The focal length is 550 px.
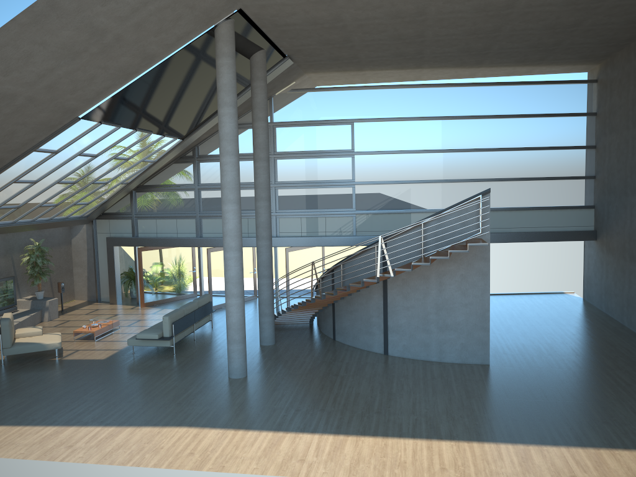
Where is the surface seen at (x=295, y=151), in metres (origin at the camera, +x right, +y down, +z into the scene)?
(-0.67, -2.65, 16.72)

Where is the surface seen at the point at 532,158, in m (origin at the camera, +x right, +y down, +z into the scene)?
(6.41, -2.39, 16.46)

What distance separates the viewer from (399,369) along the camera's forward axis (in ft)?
36.8

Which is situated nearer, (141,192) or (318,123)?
(318,123)

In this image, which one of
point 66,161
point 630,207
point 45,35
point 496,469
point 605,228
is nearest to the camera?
point 496,469

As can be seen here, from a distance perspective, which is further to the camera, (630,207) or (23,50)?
(630,207)

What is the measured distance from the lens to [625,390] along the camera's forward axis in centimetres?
978

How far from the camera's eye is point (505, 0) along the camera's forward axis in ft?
33.8

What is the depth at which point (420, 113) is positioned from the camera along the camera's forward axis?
16.4 m

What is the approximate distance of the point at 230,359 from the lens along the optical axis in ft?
35.9

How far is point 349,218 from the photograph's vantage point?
16.7m

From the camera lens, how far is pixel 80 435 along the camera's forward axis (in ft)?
27.9

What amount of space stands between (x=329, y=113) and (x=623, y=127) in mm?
7941

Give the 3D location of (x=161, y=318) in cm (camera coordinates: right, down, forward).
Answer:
(-464, 237, 1638)

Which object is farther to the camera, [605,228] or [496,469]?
[605,228]

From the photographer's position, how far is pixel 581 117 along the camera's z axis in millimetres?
16401

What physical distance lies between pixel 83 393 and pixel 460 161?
1183cm

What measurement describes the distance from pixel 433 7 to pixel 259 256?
21.5 feet

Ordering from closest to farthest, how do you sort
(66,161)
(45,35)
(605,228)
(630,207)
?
(45,35) → (66,161) → (630,207) → (605,228)

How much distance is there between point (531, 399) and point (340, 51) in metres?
9.13

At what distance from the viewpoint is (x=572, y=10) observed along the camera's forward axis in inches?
432

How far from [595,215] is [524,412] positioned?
9679 mm

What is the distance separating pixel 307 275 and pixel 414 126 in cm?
567
